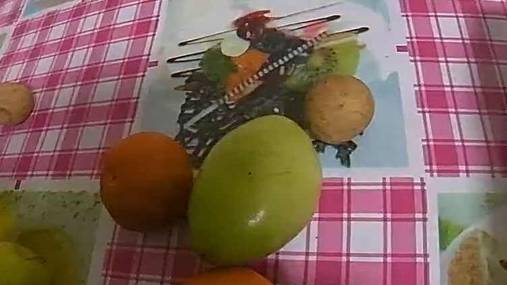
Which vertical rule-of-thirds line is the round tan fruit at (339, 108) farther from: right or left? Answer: Left
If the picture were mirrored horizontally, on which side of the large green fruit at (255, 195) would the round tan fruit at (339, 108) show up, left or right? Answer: Left
